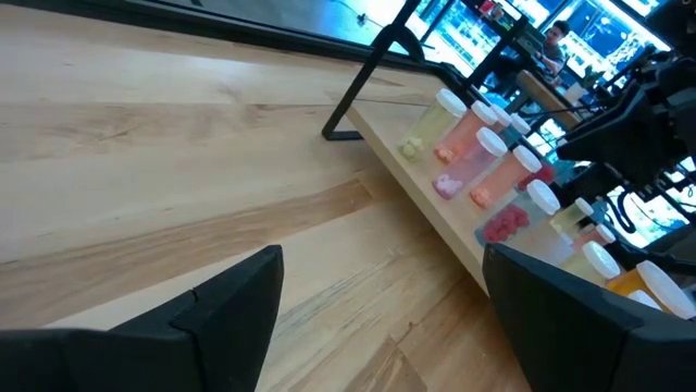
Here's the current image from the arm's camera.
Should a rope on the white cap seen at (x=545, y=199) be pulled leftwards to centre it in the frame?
yes

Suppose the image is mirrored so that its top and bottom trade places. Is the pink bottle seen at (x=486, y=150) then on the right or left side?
right

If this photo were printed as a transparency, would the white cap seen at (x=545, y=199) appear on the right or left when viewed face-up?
right

